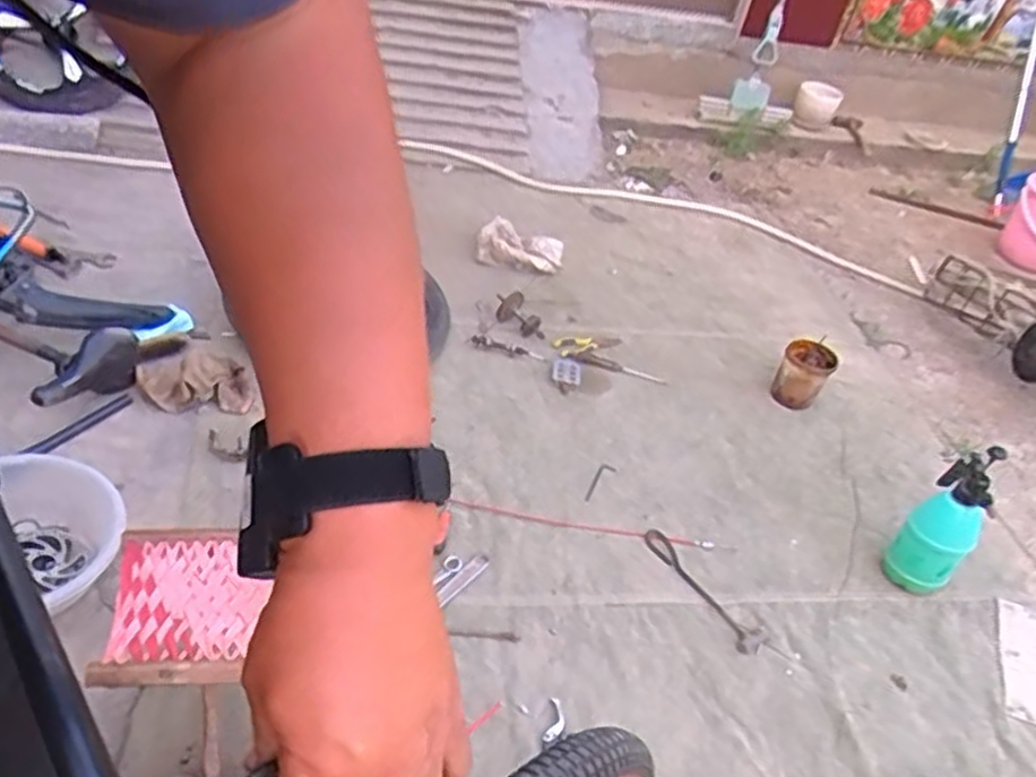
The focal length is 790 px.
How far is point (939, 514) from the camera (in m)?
1.419
